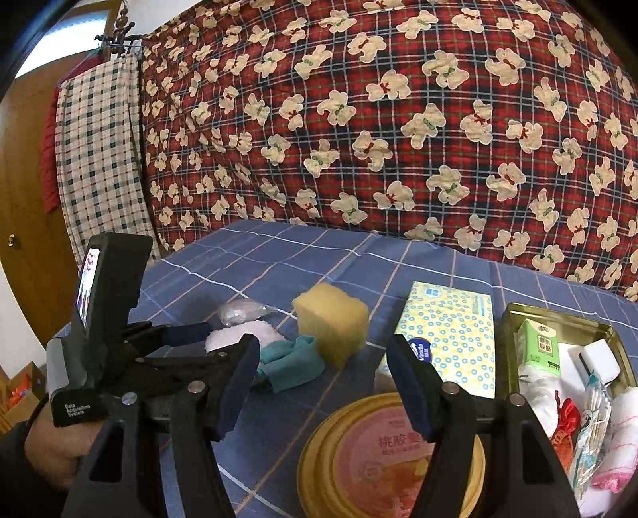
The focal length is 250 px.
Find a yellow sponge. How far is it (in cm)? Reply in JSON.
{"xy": [331, 315], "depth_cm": 21.0}
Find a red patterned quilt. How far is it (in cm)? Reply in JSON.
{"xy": [479, 128], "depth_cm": 27.8}
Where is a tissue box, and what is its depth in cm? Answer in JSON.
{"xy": [453, 319], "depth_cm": 18.9}
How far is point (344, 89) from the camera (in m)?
0.340
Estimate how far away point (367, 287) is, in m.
0.333
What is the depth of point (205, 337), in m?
0.225
